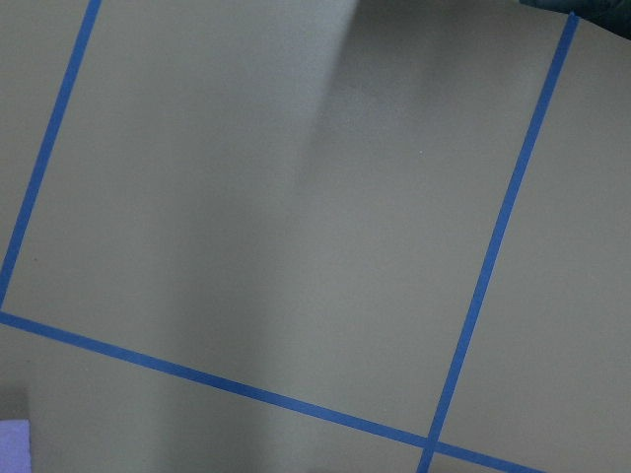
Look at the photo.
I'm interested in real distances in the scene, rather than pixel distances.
The distance of pixel x=353, y=224 from pixel x=590, y=68 is about two hundred fifty-three millimetres.
The camera is separated from pixel x=587, y=267 by four hundred seven millimetres.
Pixel x=149, y=308 appears at a camera distance of three hundred ninety-six millimetres.
The distance of pixel x=71, y=196 from pixel x=587, y=267 is about four hundred fifty-nine millimetres.
The distance from pixel x=149, y=308 to pixel x=406, y=353 is two hundred twenty-nine millimetres.
The scene depth at pixel x=590, y=68 is four hundred four millimetres.
The range from the camera to pixel x=71, y=196 is three hundred ninety-three millimetres.
